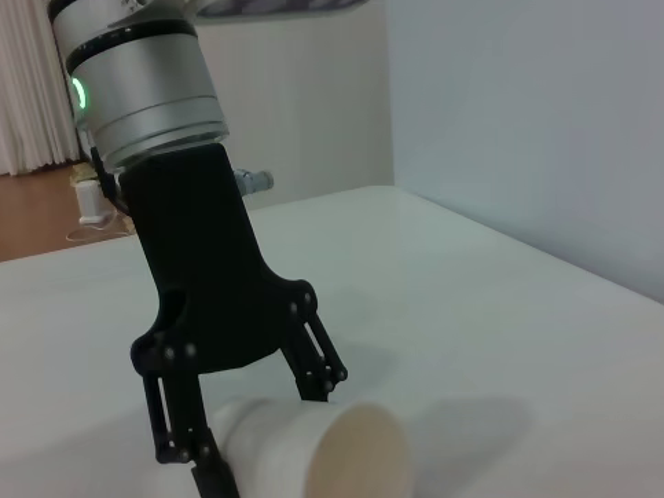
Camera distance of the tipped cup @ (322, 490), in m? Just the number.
0.336
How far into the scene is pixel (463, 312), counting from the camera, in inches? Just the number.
22.1
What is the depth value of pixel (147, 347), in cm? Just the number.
30.2
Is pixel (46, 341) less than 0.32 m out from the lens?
no
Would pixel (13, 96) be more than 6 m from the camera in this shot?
no
